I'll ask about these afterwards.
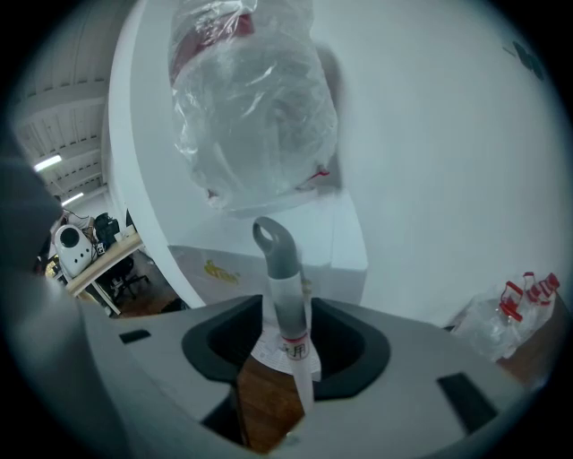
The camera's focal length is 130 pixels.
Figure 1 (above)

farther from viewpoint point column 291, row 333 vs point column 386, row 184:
point column 386, row 184
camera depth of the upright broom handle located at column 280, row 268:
0.09 m
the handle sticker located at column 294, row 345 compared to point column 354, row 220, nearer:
the handle sticker located at column 294, row 345
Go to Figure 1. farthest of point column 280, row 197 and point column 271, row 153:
point column 280, row 197
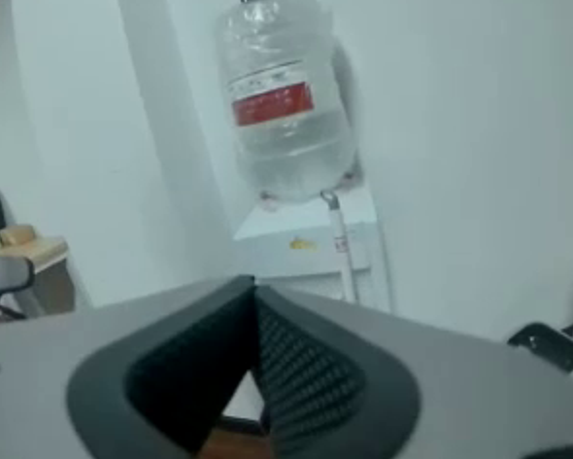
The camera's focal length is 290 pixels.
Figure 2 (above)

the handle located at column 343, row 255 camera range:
0.59 m
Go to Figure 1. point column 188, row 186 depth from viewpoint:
0.38 m
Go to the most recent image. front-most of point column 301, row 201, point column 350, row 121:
point column 301, row 201
